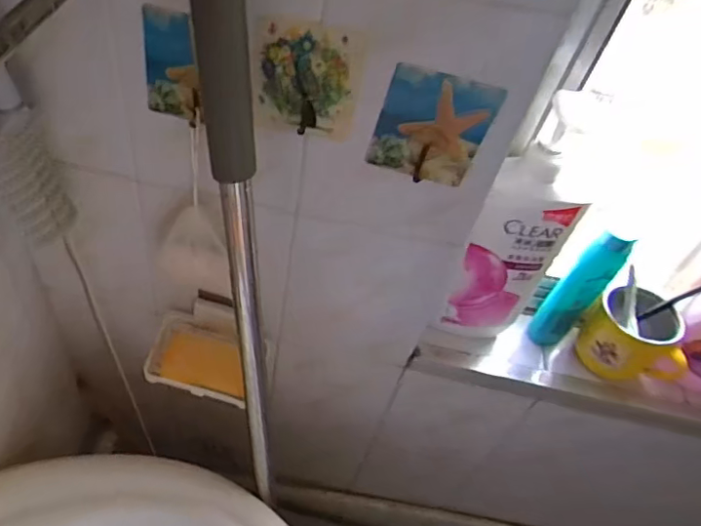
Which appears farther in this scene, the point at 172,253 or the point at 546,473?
the point at 546,473

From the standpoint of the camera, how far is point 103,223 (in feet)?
1.781

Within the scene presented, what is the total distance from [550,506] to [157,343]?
706mm

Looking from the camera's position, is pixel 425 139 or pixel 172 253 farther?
pixel 172 253

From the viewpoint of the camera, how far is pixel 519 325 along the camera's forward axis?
0.673m

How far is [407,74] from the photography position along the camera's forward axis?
40.6cm

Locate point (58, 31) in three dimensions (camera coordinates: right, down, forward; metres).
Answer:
(-0.221, -0.175, 0.410)

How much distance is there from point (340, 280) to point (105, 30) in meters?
0.298

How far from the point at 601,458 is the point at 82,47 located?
0.791 m

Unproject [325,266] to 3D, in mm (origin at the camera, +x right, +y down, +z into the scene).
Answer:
(-27, 4, 549)

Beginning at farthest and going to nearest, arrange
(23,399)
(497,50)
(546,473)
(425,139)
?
(546,473), (23,399), (425,139), (497,50)

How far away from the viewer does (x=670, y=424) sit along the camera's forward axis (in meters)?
0.699

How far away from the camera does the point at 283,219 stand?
1.705 ft

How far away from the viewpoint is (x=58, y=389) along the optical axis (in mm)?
740

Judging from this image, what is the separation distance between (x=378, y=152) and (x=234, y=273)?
0.151 m

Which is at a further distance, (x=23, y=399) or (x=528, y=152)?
(x=23, y=399)

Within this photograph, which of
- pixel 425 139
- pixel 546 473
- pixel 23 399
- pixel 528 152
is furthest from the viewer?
pixel 546 473

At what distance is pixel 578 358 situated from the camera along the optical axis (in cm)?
69.3

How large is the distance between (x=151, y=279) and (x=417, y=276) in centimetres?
29.0

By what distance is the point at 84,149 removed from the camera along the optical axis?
1.594 feet

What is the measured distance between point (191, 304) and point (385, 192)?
0.890ft

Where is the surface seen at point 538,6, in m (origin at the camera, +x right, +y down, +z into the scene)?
(0.110, -0.154, 0.367)

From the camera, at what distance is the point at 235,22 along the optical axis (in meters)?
0.346
